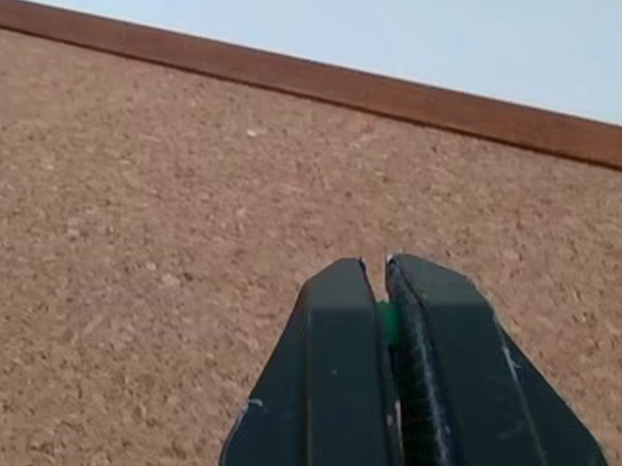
From the camera's viewpoint, the farther of point (403, 222) and the green pushpin at (380, 324) is point (403, 222).
The distance between the lens and point (143, 272) is 17.1 cm.
The camera's distance to point (77, 349) comes out to 15.5 cm.
The camera sees point (45, 247) at a depth of 17.8 cm.
Relative to the camera, point (220, 235) sits at a depth of 17.9 cm.
From where the picture was taken, point (621, 228) is about 17.9 cm away.
